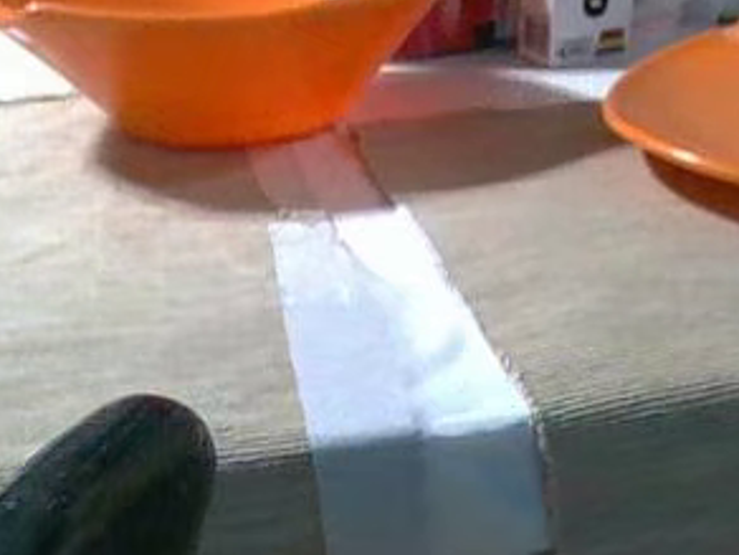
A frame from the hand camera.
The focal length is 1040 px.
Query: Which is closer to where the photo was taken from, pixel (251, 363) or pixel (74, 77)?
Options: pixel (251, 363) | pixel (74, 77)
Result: pixel (251, 363)
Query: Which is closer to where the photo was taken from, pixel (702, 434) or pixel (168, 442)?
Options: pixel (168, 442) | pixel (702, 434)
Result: pixel (168, 442)
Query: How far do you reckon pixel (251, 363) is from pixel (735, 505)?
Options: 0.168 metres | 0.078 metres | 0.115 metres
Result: 0.115 metres
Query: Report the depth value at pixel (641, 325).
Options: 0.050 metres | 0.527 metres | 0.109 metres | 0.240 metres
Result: 0.240 metres
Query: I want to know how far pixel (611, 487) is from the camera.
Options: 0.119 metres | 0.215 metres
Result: 0.215 metres
